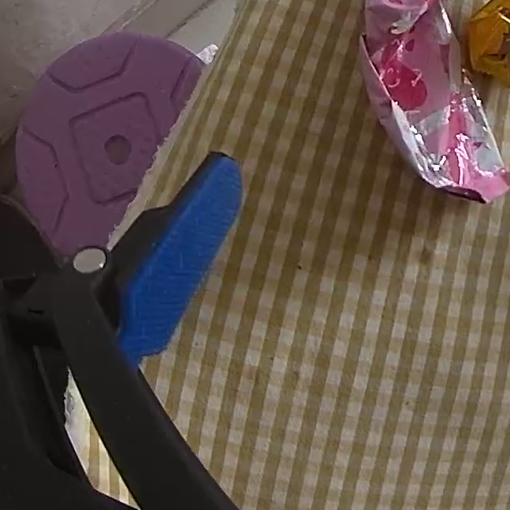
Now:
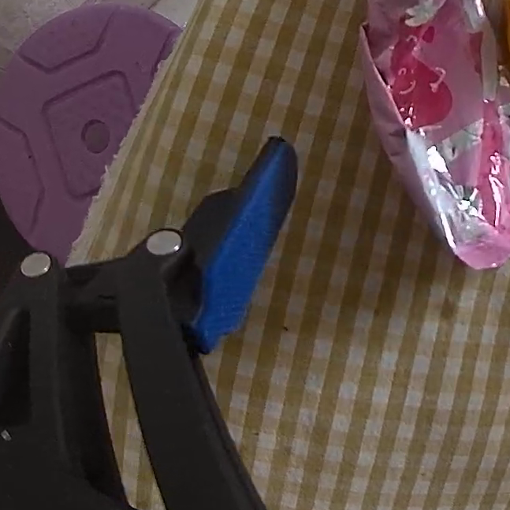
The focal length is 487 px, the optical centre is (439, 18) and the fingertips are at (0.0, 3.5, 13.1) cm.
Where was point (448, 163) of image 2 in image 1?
[424, 138]
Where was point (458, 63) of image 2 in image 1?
[432, 66]
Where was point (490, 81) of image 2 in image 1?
[456, 80]
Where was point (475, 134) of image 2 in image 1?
[444, 117]
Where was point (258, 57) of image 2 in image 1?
[283, 62]
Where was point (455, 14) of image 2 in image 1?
[429, 30]
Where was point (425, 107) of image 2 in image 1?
[407, 97]
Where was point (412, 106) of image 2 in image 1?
[398, 96]
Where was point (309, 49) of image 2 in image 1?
[321, 56]
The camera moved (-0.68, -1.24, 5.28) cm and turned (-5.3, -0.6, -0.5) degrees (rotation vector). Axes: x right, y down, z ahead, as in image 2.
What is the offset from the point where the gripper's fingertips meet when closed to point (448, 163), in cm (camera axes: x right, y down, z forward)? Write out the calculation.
Match in image 1: (424, 138)
Lens distortion: small
With the camera's turn undone = (424, 138) rotated by (5.3, 0.6, 0.5) degrees = (428, 91)
Disparity in y = 91 - 163 = -72 px
Pixels from centre = 91 - 18 = 73 px
Depth = (focal length · move down - pixels from centre · move ahead) / disparity = (487 · (-1.24) - 73 · 5.28) / (-72) = (-603.88 - 385.44) / (-72) = -989.32 / (-72) = 13.7 cm
Right of the camera = (x - centre x) · depth / focal length = (448 - 439) · 13.7 / 487 = 0.3 cm
Down from the camera = (y - centre y) · depth / focal length = (163 - 18) · 13.7 / 487 = 4.1 cm
Offset = (right, down, depth) - fingertips = (0.3, 4.1, 13.7) - (0.0, 3.5, 13.1) = (0.3, 0.6, 0.6) cm
Between the fingers? yes
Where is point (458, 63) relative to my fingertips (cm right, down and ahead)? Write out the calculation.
Match in image 1: (432, 66)
Lens distortion: small
With the camera's turn undone = (432, 66) rotated by (5.3, 0.6, 0.5) degrees = (437, 21)
Disparity in y = 21 - 63 = -42 px
Pixels from centre = 21 - 18 = 3 px
Depth = (focal length · move down - pixels from centre · move ahead) / disparity = (487 · (-1.24) - 3 · 5.28) / (-42) = (-603.88 - 15.84) / (-42) = -619.72 / (-42) = 14.8 cm
Right of the camera = (x - centre x) · depth / focal length = (458 - 439) · 14.8 / 487 = 0.6 cm
Down from the camera = (y - centre y) · depth / focal length = (63 - 18) · 14.8 / 487 = 1.4 cm
Offset = (right, down, depth) - fingertips = (0.6, 1.4, 14.8) - (0.0, 3.5, 13.1) = (0.6, -2.1, 1.7) cm
Between the fingers? no
